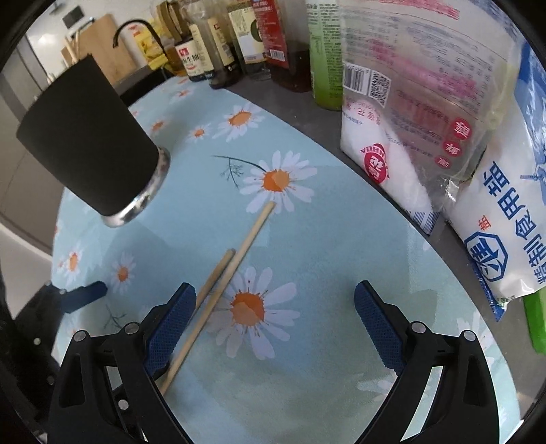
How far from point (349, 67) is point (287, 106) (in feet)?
0.412

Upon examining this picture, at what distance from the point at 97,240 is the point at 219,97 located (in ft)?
0.828

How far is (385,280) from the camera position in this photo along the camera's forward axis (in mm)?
112

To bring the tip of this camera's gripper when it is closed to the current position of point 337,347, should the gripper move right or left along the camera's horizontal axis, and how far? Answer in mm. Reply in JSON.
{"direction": "right", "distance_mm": 36}

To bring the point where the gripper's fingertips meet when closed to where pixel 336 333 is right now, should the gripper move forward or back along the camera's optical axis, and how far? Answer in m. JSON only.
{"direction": "back", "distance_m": 0.023}

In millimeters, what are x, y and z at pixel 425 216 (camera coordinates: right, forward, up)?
(101, 114, 7)

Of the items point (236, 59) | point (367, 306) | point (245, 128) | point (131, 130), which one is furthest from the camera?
point (236, 59)

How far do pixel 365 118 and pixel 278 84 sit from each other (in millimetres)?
188

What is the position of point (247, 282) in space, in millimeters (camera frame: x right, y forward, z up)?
(-16, 131, -36)

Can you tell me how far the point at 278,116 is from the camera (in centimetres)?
20.5

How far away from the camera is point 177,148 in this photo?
0.719 feet

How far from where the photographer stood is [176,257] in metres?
0.152

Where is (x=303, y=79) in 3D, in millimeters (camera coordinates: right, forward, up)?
(38, 209, 180)

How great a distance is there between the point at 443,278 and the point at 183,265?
185mm

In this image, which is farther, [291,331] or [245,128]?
[245,128]

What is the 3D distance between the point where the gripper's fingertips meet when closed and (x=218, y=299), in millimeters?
38

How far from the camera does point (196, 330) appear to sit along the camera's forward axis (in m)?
0.121

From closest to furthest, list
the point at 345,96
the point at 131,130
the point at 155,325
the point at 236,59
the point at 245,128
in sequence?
the point at 155,325 < the point at 345,96 < the point at 131,130 < the point at 245,128 < the point at 236,59

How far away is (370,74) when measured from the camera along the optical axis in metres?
0.089

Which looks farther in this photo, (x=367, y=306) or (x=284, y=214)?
(x=284, y=214)

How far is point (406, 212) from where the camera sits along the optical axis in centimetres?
12.4

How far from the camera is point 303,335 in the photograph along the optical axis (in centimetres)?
11.0

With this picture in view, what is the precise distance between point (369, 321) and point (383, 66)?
134 mm

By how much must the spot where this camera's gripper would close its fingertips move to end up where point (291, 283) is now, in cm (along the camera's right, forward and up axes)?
(1.1, -0.4, 0.2)

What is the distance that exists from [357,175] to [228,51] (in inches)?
10.70

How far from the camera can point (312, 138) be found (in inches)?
7.04
